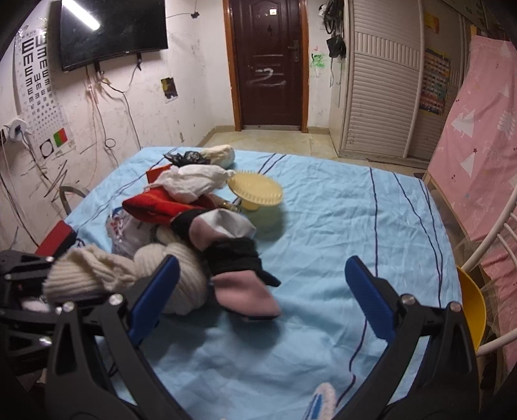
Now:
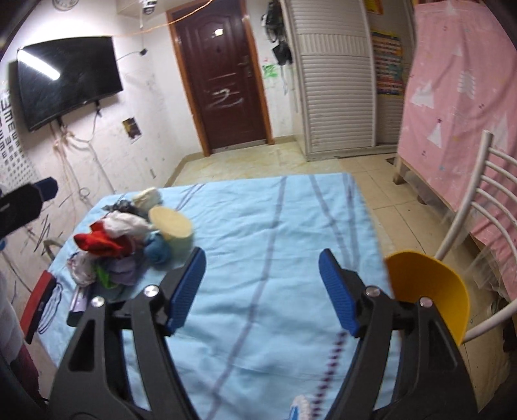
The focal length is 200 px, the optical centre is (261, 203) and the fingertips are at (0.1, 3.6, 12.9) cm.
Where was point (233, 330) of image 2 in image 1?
[356, 316]
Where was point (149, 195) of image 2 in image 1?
[227, 152]
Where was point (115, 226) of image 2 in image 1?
[193, 182]
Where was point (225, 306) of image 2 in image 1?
[345, 291]
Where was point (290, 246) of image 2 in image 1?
[391, 235]
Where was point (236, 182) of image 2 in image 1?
[323, 161]
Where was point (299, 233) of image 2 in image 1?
[398, 225]
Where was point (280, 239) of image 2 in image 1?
[383, 228]
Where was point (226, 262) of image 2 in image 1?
[336, 242]
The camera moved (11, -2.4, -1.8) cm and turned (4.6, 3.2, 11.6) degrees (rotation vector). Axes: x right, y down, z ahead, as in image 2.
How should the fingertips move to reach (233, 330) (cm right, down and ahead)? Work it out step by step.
In image 1: (356, 316)
Lens distortion: too large to triangulate
Depth: about 14.3 cm
Right of the camera: about -2.4 cm
Down from the camera: about 10.7 cm
From the fingertips = (right, down, depth) - fingertips = (-2.4, 10.7, 14.3) - (0.1, 3.6, 12.9) = (-2.5, 7.1, 1.4) cm
Between the fingers? no
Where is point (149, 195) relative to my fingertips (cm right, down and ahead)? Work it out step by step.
In image 1: (227, 152)
Lens distortion: too large to triangulate
Depth: about 29.2 cm
Right of the camera: about -18.6 cm
Down from the camera: about -1.4 cm
From the fingertips = (right, down, depth) - fingertips = (-18.6, -1.4, 29.2) - (0.1, 3.6, 12.9) = (-18.7, -5.0, 16.3) cm
Between the fingers? no
